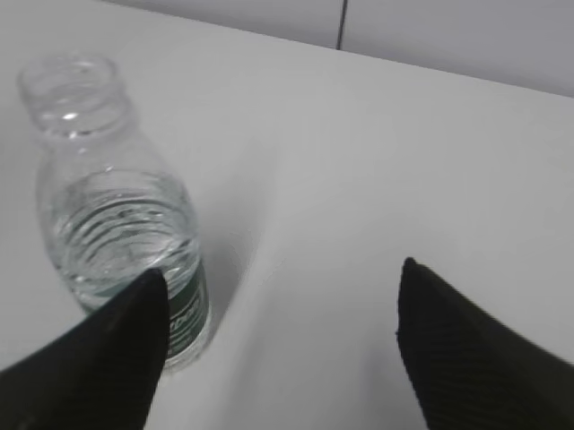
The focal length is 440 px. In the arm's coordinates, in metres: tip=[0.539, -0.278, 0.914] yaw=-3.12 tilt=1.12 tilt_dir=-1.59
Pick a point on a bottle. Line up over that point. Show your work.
Bottle: pixel (117, 215)
Where the gripper would land: (257, 423)
Offset right in the picture ≈ -0.058 m
Offset up in the picture ≈ 0.040 m
Picture right, in the arm's axes = (cos(yaw), sin(yaw)) = (cos(-3.12), sin(-3.12)) = (-1.000, -0.022)
Picture up, in the arm's axes = (-sin(yaw), cos(yaw)) = (0.022, -1.000)
Move = offset right × picture right + offset up × picture up = -0.058 × (-1.000, -0.022) + 0.040 × (0.022, -1.000) = (0.059, -0.039) m
Target = tip + move = (0.539, -0.278) + (0.059, -0.039) = (0.598, -0.317) m
Length of the move = √(0.059² + (-0.039)²) = 0.071 m
Lined up before moving (within 0.02 m)? 0.071 ≥ 0.02, so no
